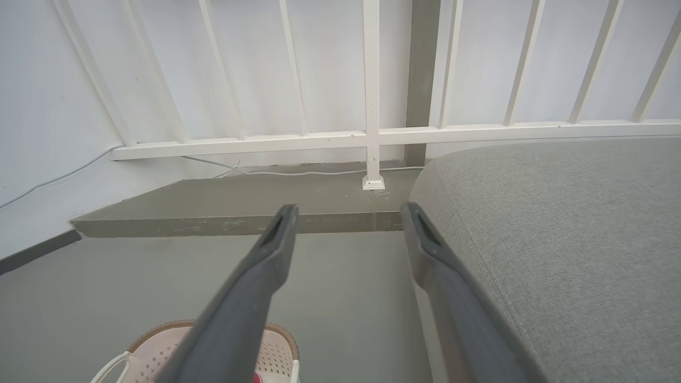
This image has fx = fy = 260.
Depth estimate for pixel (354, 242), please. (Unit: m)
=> It's roughly 0.750 m from the lens.
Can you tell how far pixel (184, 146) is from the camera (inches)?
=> Estimated at 31.9 in.
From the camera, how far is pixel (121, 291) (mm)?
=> 668 mm from the camera.
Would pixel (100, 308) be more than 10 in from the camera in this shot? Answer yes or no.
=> Yes.
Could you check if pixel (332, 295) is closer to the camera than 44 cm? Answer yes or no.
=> No.
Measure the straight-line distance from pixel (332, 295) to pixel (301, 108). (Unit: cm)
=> I'd say 50.8 cm.
